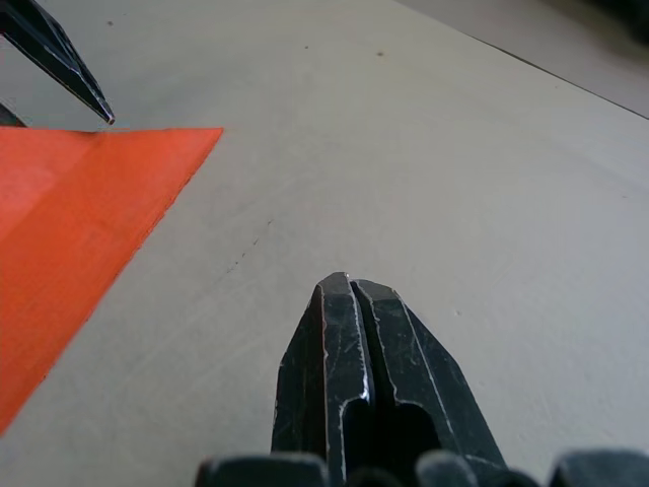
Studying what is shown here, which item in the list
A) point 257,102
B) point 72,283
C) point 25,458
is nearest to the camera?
point 25,458

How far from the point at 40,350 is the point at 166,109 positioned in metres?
0.120

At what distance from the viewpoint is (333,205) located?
0.169 metres

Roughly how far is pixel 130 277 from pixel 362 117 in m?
0.131

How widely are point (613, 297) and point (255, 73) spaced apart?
0.197 m

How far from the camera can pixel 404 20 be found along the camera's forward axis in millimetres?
257

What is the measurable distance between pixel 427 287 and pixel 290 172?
0.077m

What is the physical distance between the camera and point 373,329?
70 millimetres

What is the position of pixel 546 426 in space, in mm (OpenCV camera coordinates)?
(71, 60, 125)

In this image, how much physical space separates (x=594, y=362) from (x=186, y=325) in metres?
0.144

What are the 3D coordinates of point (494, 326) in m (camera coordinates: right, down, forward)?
(0.062, 0.031, 0.143)

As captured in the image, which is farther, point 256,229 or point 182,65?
point 182,65

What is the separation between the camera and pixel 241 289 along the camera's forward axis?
146 millimetres

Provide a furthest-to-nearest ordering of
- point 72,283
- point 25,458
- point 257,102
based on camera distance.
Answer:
point 257,102, point 72,283, point 25,458

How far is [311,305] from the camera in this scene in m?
0.077

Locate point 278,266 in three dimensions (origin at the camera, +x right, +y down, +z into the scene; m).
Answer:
(-0.018, 0.010, 0.152)

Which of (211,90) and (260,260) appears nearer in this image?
(260,260)

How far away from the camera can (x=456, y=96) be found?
21.7 cm

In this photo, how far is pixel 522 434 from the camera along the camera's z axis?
124 mm

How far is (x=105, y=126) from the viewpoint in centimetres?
18.5

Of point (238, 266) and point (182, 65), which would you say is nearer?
point (238, 266)

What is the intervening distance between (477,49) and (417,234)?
0.506ft

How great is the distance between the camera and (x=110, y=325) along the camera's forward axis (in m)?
0.136
